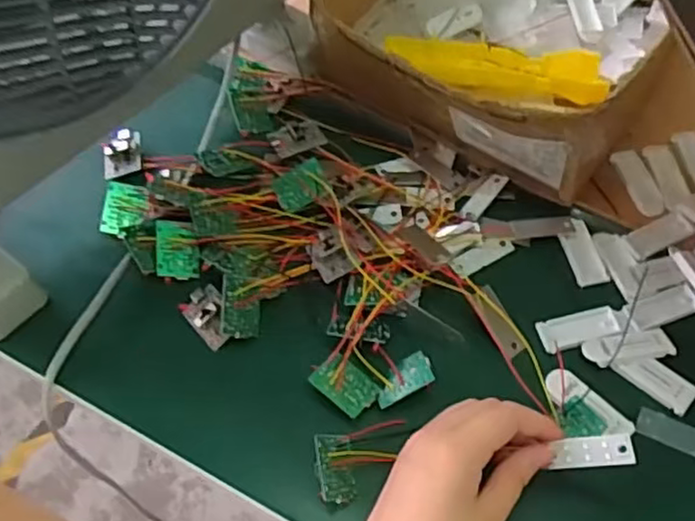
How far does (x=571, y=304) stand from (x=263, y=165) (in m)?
0.231

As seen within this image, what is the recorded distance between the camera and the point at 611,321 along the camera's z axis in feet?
1.363

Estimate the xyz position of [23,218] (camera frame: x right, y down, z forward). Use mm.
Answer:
(-199, -24, 455)

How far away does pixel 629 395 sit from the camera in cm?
39.2

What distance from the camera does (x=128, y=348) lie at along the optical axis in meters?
0.417

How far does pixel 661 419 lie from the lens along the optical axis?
1.244 feet

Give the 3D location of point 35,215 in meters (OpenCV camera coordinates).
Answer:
(-0.194, -0.026, 0.460)

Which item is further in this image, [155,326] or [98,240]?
[98,240]

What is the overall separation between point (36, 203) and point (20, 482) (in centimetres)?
84.0

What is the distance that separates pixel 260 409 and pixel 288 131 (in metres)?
0.194

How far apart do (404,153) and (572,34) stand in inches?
6.90

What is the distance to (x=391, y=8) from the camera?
55.8cm

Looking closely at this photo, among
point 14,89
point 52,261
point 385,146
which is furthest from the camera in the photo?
point 385,146

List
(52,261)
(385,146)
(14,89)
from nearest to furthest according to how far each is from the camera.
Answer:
(14,89) → (52,261) → (385,146)

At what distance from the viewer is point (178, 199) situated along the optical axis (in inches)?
17.98

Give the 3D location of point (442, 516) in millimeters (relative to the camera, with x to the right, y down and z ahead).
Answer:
(44, 120, 307)

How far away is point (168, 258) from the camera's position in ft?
1.463

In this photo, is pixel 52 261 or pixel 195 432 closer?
pixel 195 432

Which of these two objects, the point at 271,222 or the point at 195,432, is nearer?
the point at 195,432

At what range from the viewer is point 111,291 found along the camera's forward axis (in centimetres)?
43.8

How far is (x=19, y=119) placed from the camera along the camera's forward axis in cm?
40.4

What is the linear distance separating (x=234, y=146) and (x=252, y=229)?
77 mm

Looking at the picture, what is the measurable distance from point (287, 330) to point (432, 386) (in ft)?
0.327
